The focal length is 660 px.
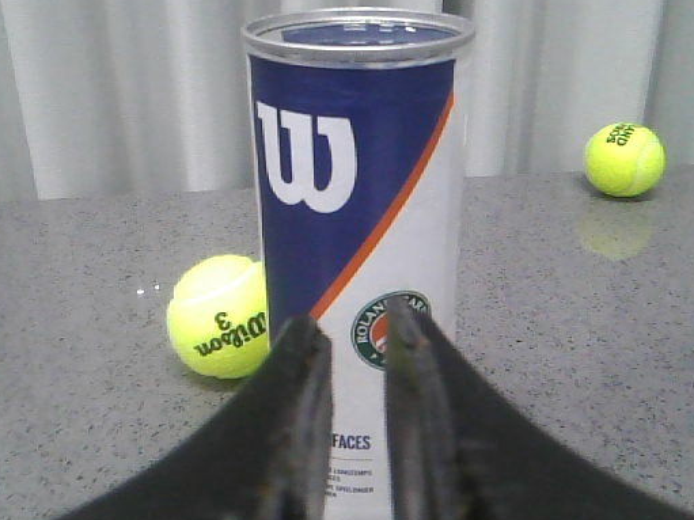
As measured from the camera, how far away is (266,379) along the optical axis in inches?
3.62

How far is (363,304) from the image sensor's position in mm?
214

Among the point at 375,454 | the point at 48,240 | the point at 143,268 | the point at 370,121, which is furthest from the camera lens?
the point at 48,240

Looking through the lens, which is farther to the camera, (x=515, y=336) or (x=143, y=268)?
(x=143, y=268)

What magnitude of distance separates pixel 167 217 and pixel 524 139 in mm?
362

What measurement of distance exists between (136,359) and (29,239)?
8.18 inches

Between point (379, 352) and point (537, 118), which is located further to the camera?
point (537, 118)

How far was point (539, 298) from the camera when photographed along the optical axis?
455mm

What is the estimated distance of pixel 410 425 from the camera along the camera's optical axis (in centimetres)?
9.6

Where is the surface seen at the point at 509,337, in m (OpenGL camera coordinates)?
(0.101, -0.048, -0.417)

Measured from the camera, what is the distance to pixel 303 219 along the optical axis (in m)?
0.204

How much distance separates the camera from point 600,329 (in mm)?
422

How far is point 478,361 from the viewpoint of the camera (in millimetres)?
396

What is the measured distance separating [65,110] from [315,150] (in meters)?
0.487

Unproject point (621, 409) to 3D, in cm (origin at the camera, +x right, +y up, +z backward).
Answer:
(14.4, -7.8, -35.9)

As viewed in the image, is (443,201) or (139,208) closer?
(443,201)

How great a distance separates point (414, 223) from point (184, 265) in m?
0.331

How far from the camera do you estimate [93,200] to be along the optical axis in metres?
0.618

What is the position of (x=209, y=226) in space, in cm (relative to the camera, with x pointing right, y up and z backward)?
(-11.6, 2.9, -56.4)

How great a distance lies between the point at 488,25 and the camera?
59.2 centimetres

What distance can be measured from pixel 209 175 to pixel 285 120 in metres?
0.456

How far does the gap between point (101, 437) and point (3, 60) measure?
1.299ft

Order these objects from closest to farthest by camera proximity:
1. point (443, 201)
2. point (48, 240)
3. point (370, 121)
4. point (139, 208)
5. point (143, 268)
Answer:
point (370, 121) → point (443, 201) → point (143, 268) → point (48, 240) → point (139, 208)
